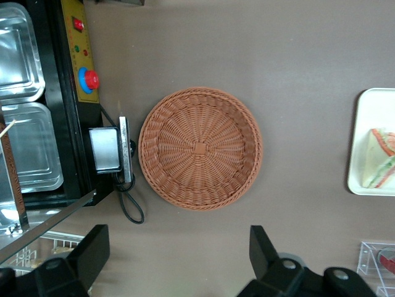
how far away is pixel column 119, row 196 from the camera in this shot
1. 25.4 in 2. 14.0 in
1
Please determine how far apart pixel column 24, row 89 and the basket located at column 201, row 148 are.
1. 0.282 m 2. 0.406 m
2
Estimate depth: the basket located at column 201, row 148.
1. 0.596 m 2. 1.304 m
1
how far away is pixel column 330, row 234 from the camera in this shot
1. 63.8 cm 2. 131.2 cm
1
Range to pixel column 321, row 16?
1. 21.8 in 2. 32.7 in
1
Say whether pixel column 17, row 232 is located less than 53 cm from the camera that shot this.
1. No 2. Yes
2
